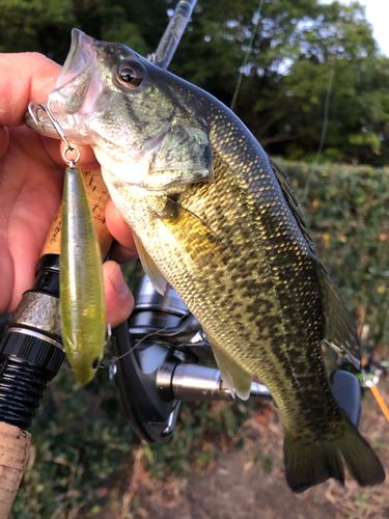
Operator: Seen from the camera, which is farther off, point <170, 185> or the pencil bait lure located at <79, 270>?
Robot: point <170, 185>
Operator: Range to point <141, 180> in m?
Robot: 0.229
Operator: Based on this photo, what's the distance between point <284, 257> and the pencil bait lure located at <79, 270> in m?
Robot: 0.121
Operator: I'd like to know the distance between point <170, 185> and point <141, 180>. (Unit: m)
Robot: 0.015
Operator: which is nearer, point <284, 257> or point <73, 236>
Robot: point <73, 236>
